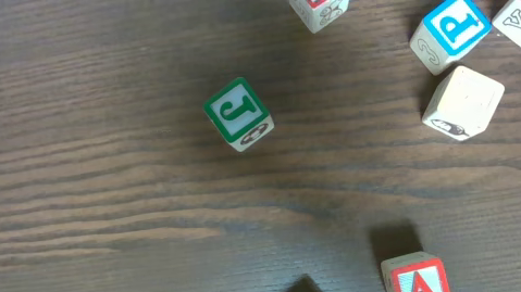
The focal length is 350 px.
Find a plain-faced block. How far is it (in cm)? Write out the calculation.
Location: (467, 98)
Edges: (448, 135), (479, 73)
Span in the image = √((479 − 448)² + (135 − 73)²) = 69 px
True span ≈ 3.9 cm
Depth = focal length × true span ÷ span in the image = 350 × 3.9 ÷ 69 = 19.8 cm
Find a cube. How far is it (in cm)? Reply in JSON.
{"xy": [455, 26], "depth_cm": 20.2}
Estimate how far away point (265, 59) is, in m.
0.237
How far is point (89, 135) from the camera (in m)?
0.242
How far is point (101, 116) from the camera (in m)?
0.242
